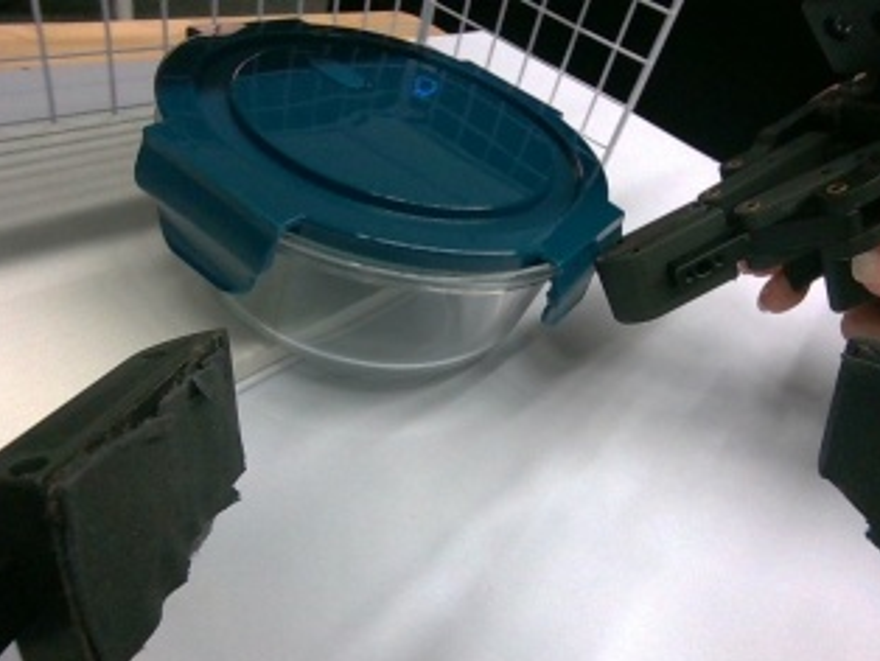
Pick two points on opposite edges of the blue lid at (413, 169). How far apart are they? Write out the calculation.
Real size ≈ 14.3 cm
Edges: (141, 144), (604, 188)
Size in the image = √((604 − 141)² + (188 − 144)²) = 465 px
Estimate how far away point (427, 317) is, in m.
0.179
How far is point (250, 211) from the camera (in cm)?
15.1
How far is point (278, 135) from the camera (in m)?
0.184
